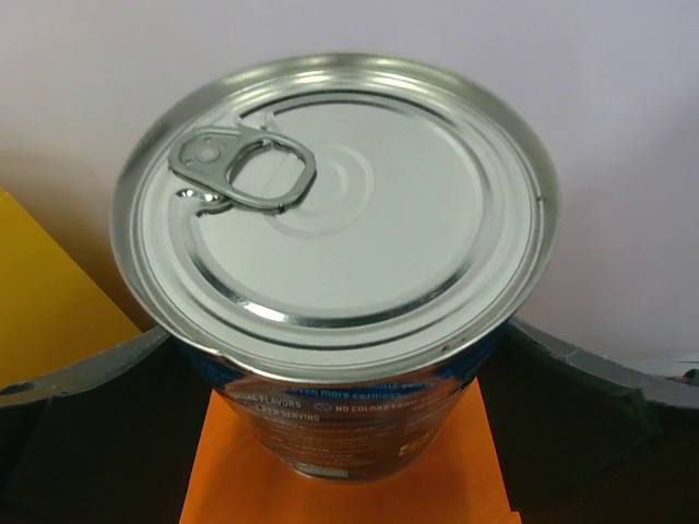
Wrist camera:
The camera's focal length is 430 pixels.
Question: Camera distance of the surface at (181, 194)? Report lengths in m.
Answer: 0.085 metres

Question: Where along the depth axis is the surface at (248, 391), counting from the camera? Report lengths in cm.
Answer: 7.7 centimetres

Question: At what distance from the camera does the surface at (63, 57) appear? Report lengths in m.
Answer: 0.246 metres

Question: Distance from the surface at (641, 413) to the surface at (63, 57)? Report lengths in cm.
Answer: 31.3 centimetres

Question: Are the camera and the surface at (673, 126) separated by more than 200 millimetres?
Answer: yes

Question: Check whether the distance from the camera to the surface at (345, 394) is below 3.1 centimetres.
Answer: no

